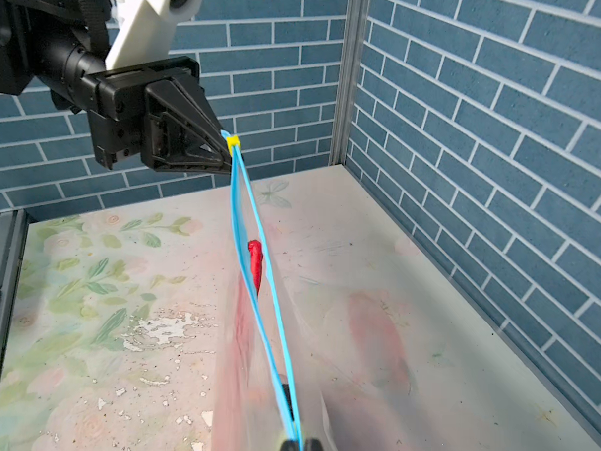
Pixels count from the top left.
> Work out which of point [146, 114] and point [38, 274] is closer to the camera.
point [146, 114]
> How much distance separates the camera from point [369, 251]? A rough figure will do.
66 centimeters
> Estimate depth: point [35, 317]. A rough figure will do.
50 centimeters
